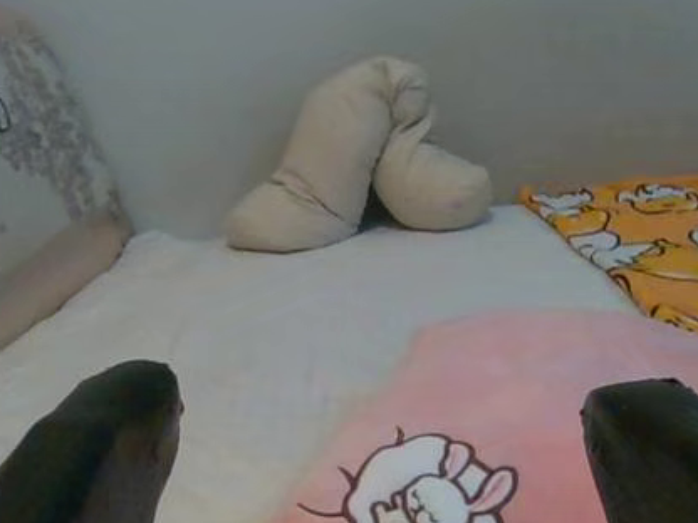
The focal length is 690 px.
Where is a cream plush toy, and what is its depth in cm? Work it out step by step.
Location: (363, 128)
Edges: (340, 73), (360, 222)
Span in pixels = √((360 − 340)² + (222 − 73)²) = 150 px
Real span ≈ 25.3 cm
Depth = focal length × real span / span in pixels = 690 × 25.3 / 150 = 116.4 cm
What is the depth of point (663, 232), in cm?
99.2
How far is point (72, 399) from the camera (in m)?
0.089
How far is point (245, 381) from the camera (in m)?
0.711
